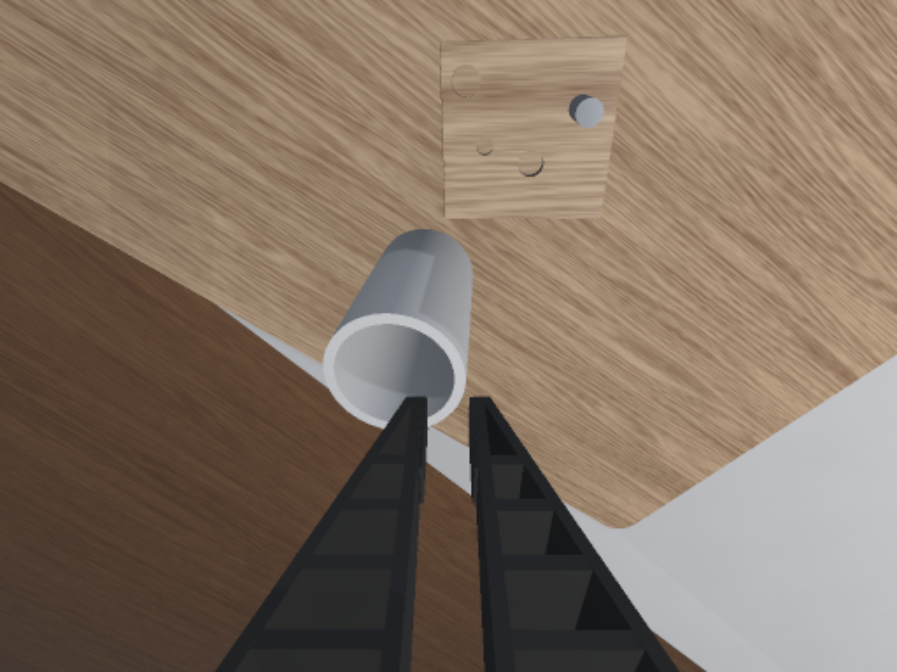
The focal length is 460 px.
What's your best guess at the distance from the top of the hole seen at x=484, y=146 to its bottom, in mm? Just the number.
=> 5
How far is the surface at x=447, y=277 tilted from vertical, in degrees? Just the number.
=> 1
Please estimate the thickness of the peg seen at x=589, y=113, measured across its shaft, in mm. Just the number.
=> 12
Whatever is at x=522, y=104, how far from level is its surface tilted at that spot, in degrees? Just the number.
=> 0
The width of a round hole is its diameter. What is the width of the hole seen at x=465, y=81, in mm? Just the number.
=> 14
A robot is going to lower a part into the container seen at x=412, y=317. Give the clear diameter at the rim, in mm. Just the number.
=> 50
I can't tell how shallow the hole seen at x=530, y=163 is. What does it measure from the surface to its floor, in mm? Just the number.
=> 7
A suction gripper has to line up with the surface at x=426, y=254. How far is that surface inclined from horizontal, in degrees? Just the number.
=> 89
